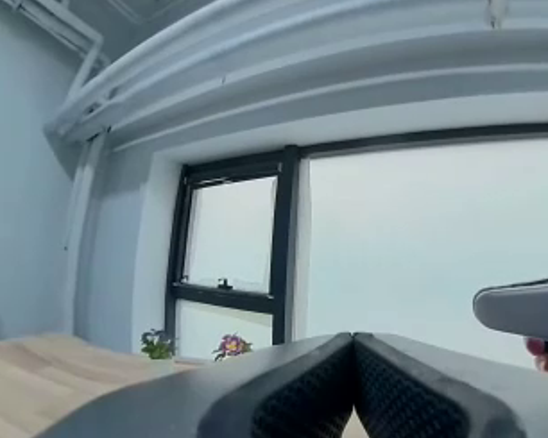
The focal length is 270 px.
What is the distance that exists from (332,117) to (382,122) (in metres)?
0.245

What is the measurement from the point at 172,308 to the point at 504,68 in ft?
7.761

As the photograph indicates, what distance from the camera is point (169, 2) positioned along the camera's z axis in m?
2.123

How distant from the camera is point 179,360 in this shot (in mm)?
970

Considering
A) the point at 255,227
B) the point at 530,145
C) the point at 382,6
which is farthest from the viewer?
the point at 255,227

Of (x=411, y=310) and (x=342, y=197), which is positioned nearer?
(x=411, y=310)

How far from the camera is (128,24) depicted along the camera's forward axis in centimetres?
220.2

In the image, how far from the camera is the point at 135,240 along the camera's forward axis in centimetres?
178.4

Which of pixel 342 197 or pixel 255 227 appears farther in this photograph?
pixel 255 227

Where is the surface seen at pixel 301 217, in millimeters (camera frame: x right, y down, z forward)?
(152, -10, 1509)

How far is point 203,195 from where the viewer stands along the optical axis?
6.486ft

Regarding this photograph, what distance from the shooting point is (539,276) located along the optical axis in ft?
2.640

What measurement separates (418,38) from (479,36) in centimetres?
26.6

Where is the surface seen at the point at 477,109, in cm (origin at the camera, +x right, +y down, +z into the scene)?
(85.5, -48.1, 89.3)

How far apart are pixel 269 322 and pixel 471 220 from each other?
118.7 cm

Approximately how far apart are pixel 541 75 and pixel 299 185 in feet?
4.326

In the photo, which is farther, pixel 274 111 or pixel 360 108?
pixel 274 111

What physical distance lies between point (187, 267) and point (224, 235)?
0.408 meters

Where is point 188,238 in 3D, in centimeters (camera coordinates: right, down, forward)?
(-61.3, 14.2, 198.3)

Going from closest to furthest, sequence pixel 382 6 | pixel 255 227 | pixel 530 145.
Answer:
pixel 382 6
pixel 530 145
pixel 255 227

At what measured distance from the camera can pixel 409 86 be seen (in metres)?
0.977

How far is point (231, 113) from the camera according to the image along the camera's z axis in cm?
152.1

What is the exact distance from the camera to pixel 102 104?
1715 millimetres
